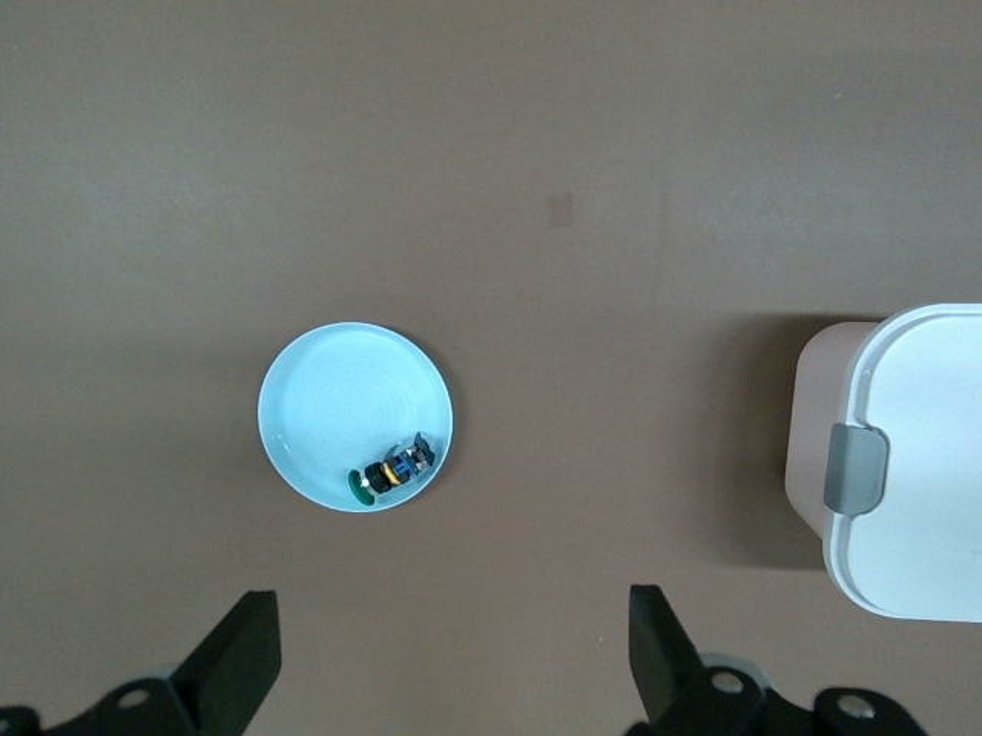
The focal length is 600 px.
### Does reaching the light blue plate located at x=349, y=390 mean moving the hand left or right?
Left.

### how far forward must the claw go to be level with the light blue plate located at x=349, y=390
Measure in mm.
About 410 mm.

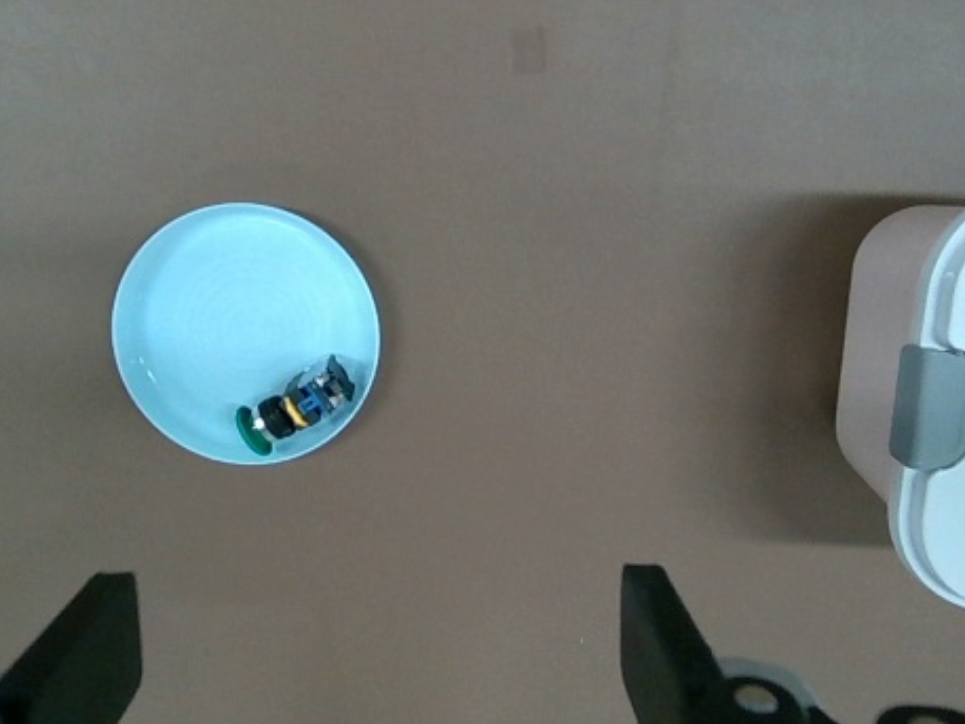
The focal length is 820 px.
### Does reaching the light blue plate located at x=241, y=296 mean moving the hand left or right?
Left.

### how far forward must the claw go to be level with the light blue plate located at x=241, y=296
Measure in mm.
About 410 mm.

